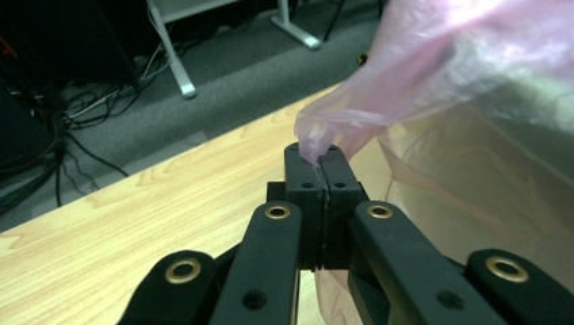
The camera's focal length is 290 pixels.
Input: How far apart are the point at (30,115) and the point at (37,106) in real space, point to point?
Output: 0.21m
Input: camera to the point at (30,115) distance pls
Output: 1.11m
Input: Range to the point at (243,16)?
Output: 2.00m
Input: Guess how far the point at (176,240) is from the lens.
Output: 0.26m
